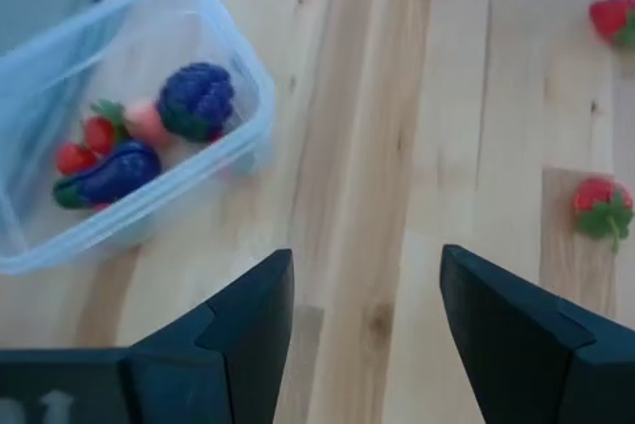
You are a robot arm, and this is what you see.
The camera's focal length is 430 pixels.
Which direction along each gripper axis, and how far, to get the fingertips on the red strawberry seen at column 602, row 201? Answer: Right: 15.3 centimeters / down: 3.5 centimeters / forward: 13.6 centimeters.
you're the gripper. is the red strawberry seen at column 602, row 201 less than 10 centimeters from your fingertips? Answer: Nope.
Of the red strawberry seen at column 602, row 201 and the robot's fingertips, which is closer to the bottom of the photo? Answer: The robot's fingertips.
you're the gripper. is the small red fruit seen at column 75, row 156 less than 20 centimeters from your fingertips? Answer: Nope.
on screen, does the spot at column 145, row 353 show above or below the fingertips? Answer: Below.
